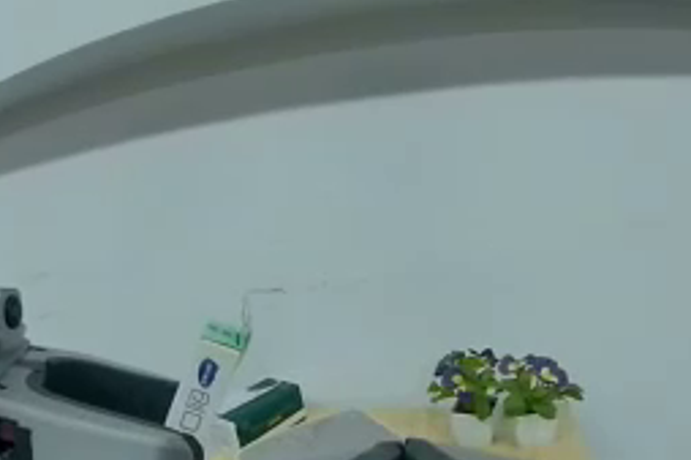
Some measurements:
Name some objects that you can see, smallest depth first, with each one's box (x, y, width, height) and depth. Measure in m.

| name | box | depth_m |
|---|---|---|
| purple flower potted plant | [498, 354, 87, 92] | 0.546 |
| purple flower potted plant | [427, 348, 71, 98] | 0.583 |

